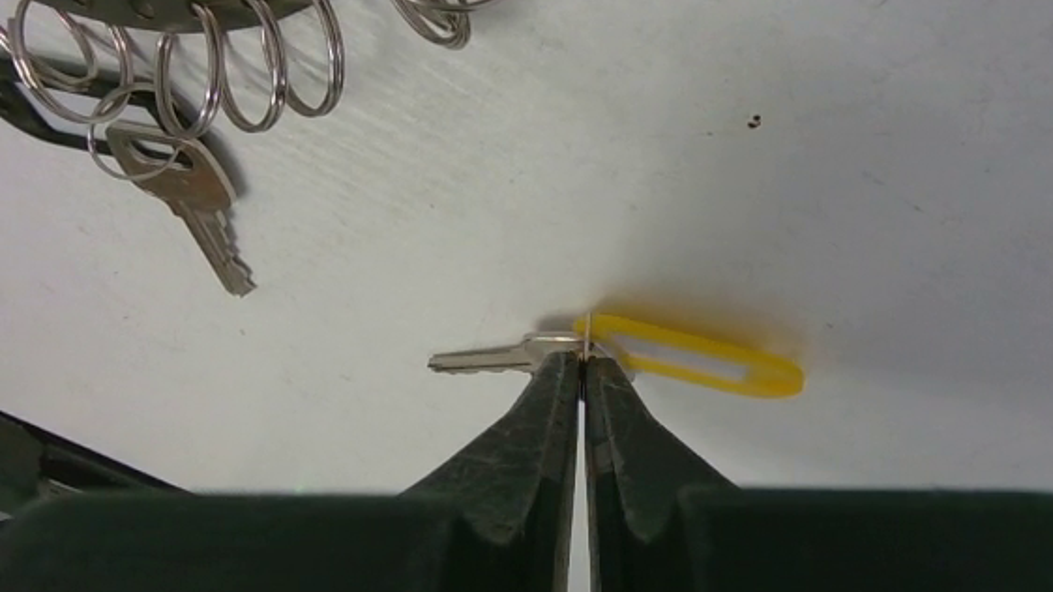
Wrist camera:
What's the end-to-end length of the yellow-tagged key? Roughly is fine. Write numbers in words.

Five centimetres

